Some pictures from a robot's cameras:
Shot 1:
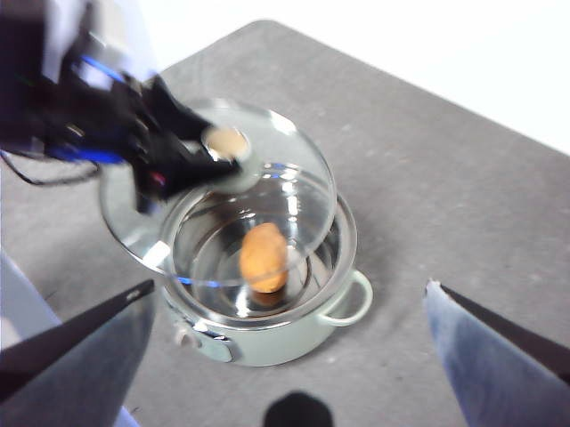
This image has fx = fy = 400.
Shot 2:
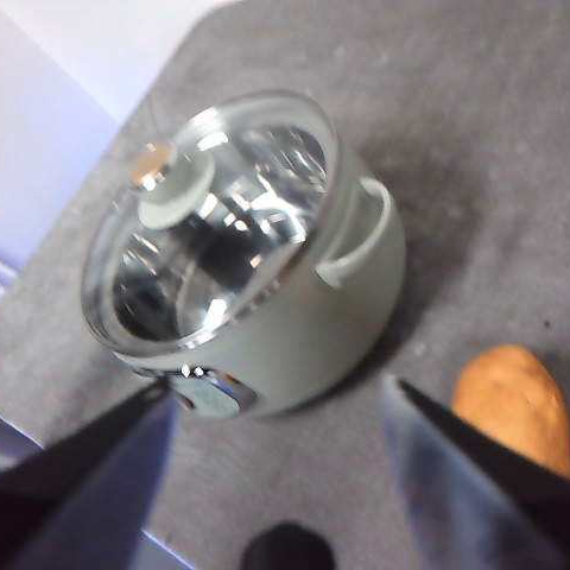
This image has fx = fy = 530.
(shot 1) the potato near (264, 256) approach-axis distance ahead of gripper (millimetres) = 329
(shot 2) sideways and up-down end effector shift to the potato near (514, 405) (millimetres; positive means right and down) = (+128, +96)
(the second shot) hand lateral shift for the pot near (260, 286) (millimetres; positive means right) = -11
